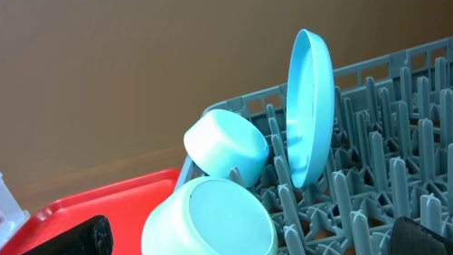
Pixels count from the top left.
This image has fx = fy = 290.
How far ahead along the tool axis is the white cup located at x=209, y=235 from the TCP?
9.3 centimetres
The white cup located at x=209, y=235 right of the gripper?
No
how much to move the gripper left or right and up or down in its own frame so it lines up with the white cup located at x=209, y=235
Left 3.2 centimetres and down 9.7 centimetres
